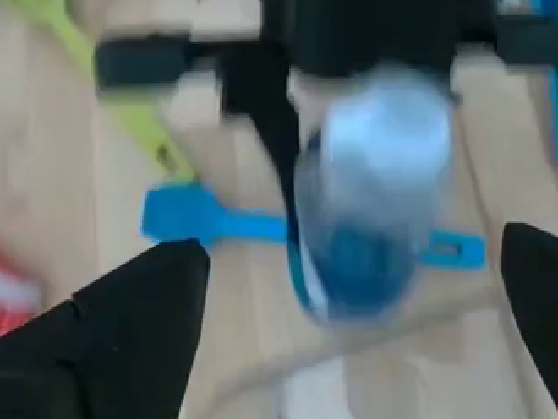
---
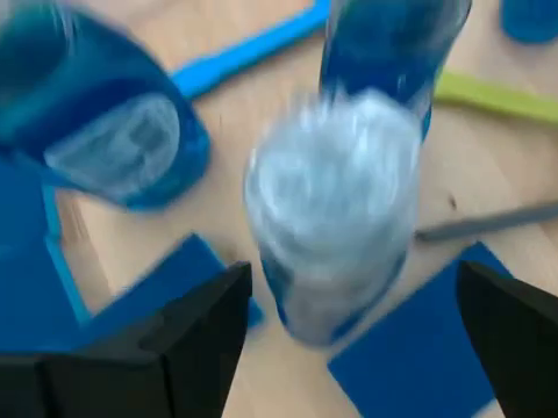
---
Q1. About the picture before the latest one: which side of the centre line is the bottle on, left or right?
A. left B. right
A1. B

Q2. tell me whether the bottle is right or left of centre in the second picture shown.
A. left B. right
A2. A

